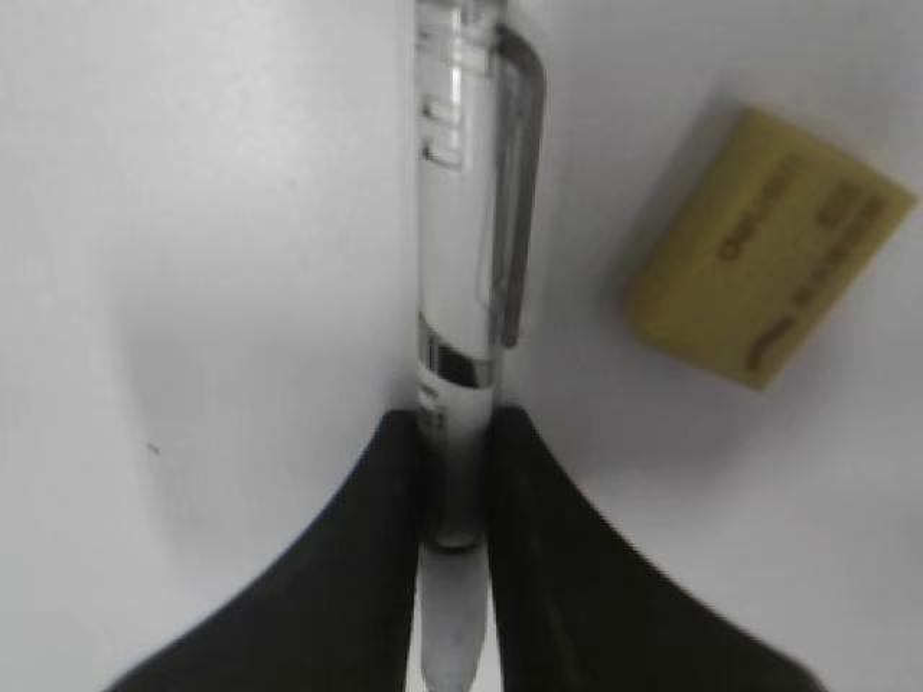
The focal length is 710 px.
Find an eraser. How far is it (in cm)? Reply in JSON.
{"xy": [786, 216], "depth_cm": 8.3}
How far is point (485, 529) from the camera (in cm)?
11.1
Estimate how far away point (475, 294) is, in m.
0.087
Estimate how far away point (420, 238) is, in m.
0.088
